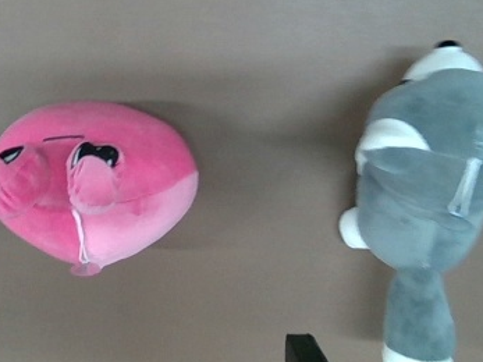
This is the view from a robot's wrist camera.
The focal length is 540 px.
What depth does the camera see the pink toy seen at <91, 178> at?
Close to 36.5 centimetres.
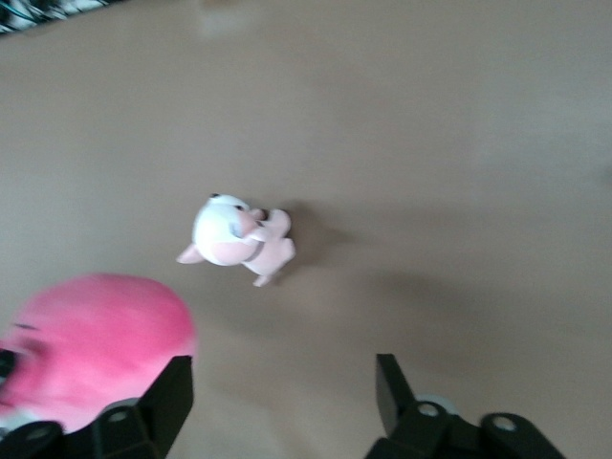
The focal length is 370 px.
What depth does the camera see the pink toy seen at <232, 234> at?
Close to 55.5 centimetres.
